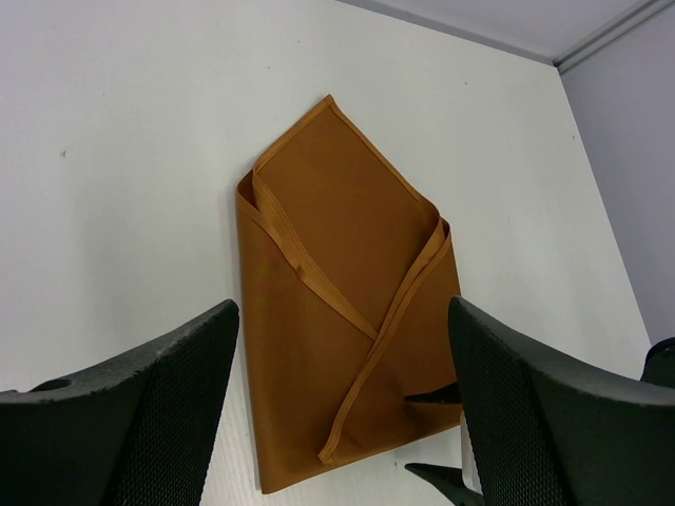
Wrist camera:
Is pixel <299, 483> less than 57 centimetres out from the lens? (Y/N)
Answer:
Y
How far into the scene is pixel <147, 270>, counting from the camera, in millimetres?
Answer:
294 millimetres
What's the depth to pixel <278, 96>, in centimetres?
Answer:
40 centimetres
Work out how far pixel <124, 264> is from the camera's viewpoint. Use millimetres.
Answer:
287 millimetres
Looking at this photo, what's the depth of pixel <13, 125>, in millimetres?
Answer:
273 millimetres
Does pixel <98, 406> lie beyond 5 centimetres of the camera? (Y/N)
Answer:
Y
